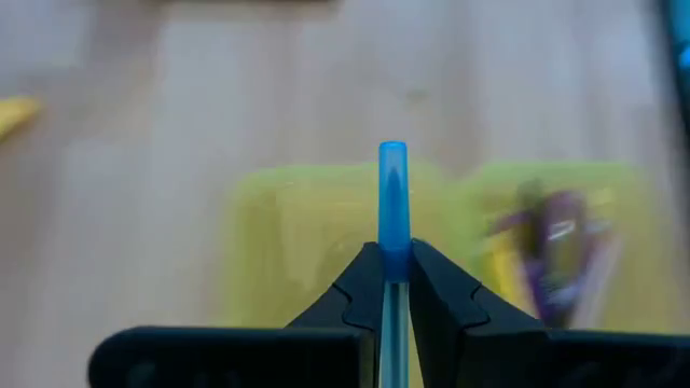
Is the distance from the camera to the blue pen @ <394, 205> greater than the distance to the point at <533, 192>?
No.
